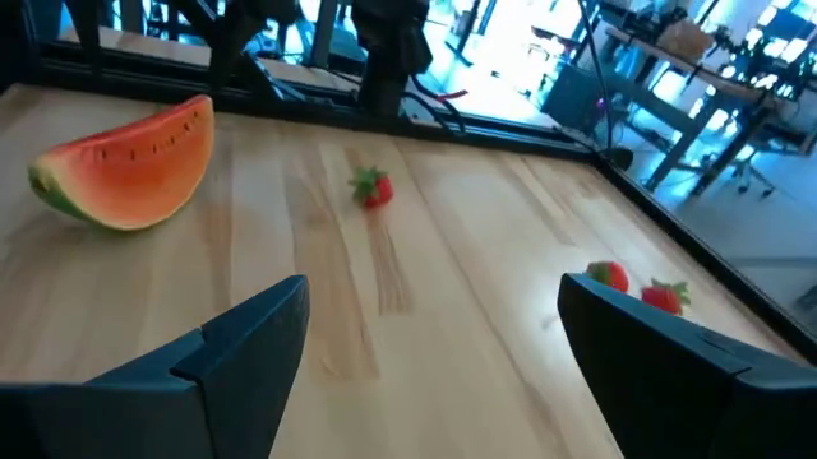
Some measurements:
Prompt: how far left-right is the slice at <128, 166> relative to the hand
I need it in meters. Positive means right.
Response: -0.184

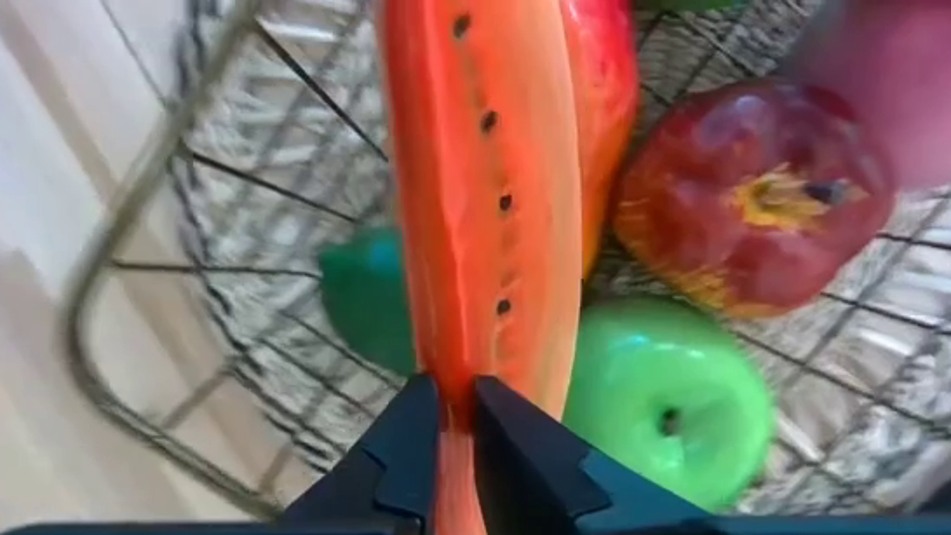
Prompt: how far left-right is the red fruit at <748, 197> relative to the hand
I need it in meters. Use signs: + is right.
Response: 0.085

